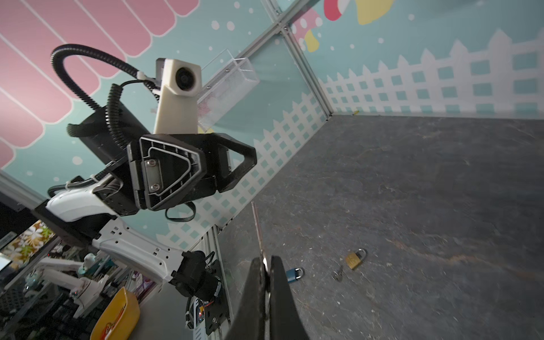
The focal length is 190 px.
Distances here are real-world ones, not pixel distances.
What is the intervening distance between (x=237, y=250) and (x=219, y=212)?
252mm

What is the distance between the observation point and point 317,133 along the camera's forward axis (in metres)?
0.84

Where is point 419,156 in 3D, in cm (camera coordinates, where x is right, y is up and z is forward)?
(36.0, 1.3, 44.9)

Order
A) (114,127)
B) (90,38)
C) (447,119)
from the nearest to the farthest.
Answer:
(114,127) → (447,119) → (90,38)

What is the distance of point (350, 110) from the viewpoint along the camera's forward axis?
822mm

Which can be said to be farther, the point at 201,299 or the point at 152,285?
the point at 152,285

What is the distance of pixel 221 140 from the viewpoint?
21.0cm

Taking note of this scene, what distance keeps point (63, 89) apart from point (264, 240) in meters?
0.76

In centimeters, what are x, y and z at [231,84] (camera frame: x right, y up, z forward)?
(-11.6, 23.5, 61.4)

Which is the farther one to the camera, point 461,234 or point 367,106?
point 367,106

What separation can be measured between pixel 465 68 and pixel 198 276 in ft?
2.58

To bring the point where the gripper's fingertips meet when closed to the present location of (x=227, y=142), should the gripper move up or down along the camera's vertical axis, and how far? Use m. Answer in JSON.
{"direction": "up", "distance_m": 0.071}

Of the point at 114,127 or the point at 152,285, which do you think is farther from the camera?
the point at 152,285

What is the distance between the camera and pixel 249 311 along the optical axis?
6.2 centimetres

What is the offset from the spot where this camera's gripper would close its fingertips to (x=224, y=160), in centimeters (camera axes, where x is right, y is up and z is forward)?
(-4.9, 5.3, 12.4)

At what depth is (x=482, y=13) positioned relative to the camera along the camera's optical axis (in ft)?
1.15

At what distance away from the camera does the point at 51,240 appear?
29.01 inches

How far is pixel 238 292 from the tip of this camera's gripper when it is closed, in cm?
50.6

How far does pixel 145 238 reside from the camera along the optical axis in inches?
18.63

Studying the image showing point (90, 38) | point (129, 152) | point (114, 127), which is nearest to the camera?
point (129, 152)

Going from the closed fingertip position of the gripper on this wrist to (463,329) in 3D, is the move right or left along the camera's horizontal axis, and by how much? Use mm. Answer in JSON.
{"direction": "right", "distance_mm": 255}

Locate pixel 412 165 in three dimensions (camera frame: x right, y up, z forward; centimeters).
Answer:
(34.2, -0.5, 44.7)

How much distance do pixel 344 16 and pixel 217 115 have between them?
1.553ft

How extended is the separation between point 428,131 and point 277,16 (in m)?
0.64

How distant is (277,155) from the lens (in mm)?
895

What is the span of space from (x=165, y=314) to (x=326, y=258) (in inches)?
23.06

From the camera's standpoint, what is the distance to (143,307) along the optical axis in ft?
2.44
